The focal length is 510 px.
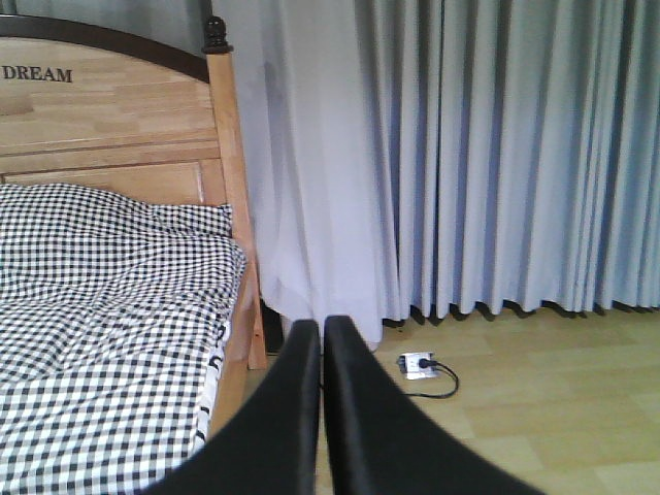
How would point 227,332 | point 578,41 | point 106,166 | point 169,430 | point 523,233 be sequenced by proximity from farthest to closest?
point 523,233 > point 578,41 > point 106,166 > point 227,332 > point 169,430

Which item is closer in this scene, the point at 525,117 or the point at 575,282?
the point at 525,117

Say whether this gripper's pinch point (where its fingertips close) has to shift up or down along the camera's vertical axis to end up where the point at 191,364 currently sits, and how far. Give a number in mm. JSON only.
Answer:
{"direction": "down", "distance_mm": 196}

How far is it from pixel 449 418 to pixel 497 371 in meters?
0.290

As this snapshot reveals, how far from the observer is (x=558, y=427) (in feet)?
4.666

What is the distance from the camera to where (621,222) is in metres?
1.821

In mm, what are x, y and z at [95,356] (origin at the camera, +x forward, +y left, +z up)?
(838, 363, -212)

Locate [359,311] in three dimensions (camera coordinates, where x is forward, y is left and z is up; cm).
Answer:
(172.0, -13.5, -28.9)

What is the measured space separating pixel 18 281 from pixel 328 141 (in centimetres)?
93.0

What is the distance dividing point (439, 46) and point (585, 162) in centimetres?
64.5

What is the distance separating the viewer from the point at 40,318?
0.974 meters

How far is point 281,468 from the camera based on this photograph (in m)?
0.063

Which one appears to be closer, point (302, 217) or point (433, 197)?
point (302, 217)

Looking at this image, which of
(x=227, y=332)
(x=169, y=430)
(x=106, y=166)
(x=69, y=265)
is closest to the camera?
(x=169, y=430)

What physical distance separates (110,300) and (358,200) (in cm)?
83.8

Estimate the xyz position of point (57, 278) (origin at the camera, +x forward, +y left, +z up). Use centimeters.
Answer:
(123.1, 62.4, -12.6)

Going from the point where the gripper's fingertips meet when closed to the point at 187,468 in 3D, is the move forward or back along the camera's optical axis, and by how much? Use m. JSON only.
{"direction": "back", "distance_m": 0.057}

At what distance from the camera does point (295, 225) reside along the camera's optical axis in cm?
164.9

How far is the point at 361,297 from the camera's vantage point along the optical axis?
5.612ft

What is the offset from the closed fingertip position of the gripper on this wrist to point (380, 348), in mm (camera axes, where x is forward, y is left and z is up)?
(1711, -216, -406)

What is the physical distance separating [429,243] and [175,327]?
1.127m

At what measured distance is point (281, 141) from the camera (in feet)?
5.327

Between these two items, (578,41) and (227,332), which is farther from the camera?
(578,41)

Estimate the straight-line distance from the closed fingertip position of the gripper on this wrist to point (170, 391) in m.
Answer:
0.725

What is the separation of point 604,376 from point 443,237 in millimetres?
653

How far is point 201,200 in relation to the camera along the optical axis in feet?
5.083

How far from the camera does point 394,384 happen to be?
87mm
